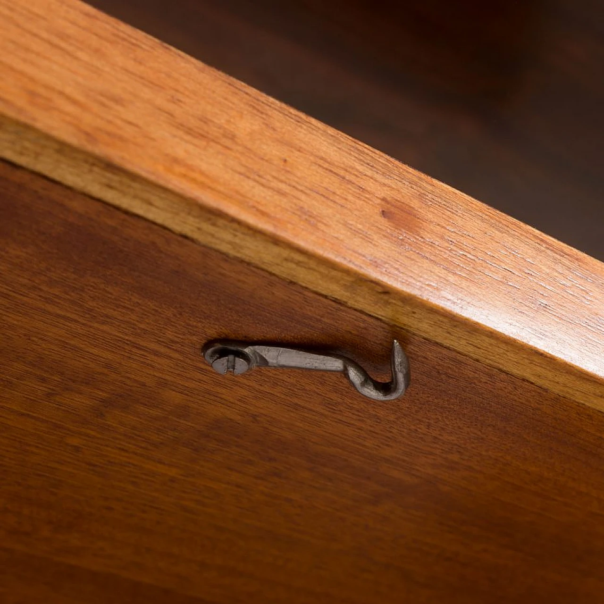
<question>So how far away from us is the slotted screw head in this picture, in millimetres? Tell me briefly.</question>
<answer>From the lens, the slotted screw head is about 195 mm away.</answer>
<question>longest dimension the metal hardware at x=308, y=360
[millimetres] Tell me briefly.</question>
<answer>Measured end to end, the metal hardware at x=308, y=360 is approximately 40 mm.</answer>
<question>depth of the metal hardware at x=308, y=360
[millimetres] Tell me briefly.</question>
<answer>From where the picture was taken, the metal hardware at x=308, y=360 is about 195 mm away.</answer>
